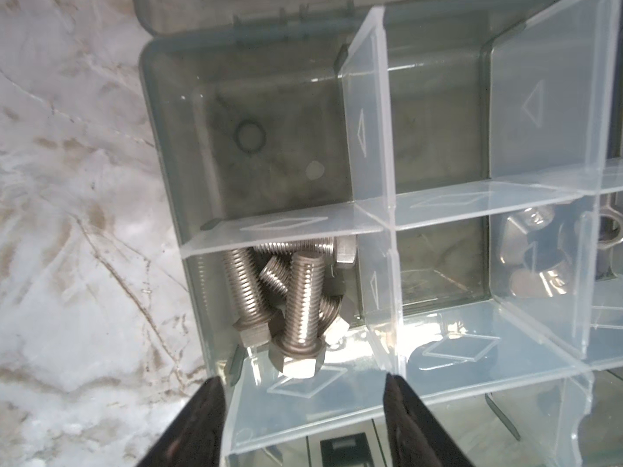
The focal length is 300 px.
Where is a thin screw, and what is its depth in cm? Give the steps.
Pixel: (301, 343)
Opposite edges: (299, 355), (310, 251)
Size in the image = √((310 − 299)² + (355 − 251)²) = 105 px
Physical size ≈ 4.6 cm
Depth = focal length × physical size ÷ size in the image = 300 × 4.6 ÷ 105 = 13.1 cm
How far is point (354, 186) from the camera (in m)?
0.151
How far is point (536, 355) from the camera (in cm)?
12.3
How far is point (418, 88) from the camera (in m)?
0.148
